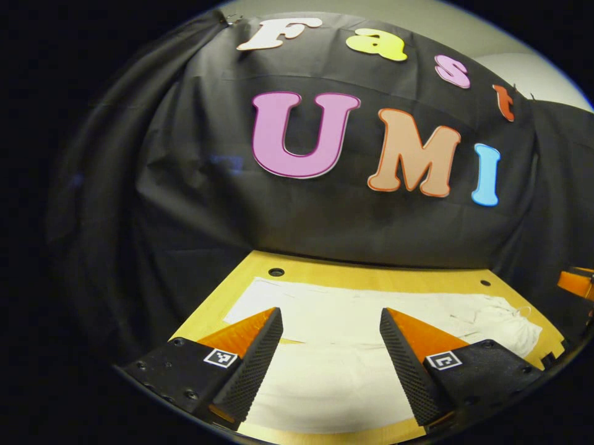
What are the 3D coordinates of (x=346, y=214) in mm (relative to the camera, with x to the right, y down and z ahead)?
(153, -30, 604)

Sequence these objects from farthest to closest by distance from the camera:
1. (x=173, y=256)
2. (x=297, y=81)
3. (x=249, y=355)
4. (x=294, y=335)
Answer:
(x=173, y=256) → (x=297, y=81) → (x=294, y=335) → (x=249, y=355)

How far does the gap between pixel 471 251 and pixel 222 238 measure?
3.142 feet

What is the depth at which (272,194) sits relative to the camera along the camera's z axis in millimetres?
613

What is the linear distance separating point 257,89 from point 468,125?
73.7cm

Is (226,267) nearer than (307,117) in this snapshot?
No

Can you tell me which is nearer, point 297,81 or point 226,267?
point 297,81

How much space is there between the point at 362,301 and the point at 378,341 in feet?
0.478

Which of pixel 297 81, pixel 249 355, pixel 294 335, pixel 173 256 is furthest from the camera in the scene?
pixel 173 256

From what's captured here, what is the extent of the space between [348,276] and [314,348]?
318 mm

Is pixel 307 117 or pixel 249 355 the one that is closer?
pixel 249 355

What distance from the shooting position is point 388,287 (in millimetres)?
505

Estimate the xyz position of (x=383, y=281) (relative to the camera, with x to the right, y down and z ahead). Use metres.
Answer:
(0.262, 0.210, 0.542)

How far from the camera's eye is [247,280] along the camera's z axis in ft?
1.682

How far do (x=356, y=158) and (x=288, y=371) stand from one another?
0.614m

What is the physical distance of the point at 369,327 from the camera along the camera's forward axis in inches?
13.48

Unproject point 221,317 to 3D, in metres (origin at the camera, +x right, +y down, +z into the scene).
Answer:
(-0.170, 0.224, 0.355)

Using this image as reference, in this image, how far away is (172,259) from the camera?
645 millimetres

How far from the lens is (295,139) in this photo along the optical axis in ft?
1.798

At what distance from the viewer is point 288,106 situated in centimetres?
51.5

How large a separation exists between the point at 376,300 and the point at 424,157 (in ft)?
1.679

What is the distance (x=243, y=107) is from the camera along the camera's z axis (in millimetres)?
528

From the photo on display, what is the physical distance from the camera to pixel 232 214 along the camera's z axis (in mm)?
650
